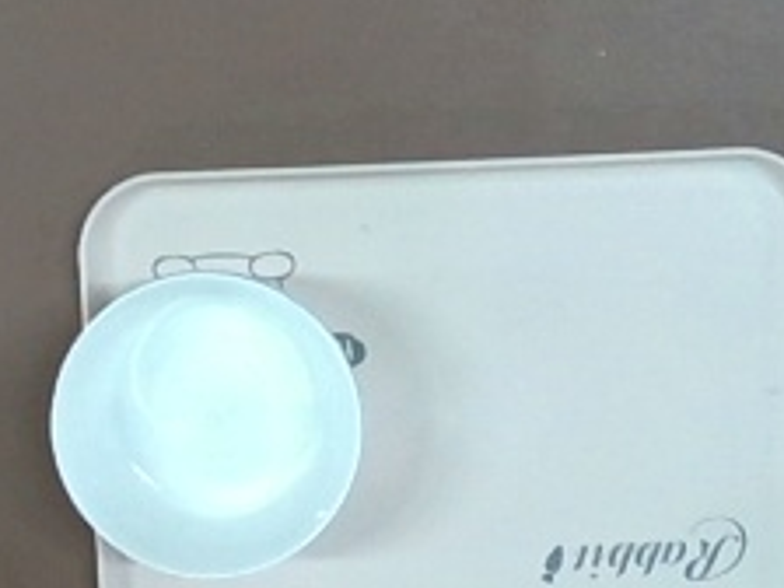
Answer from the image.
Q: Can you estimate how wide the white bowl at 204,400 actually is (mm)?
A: Approximately 118 mm
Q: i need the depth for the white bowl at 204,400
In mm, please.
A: Approximately 556 mm
